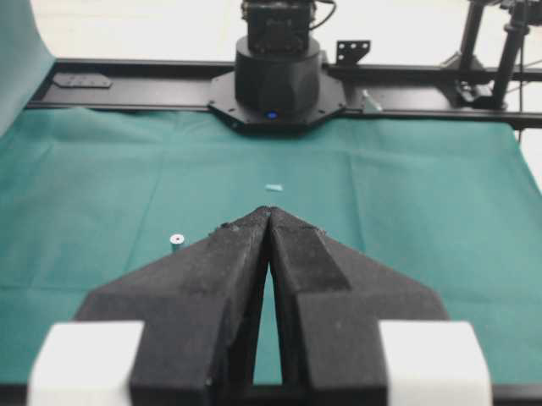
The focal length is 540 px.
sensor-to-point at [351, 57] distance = 0.895 m
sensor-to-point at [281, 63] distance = 0.726 m
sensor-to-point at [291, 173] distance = 0.668 m
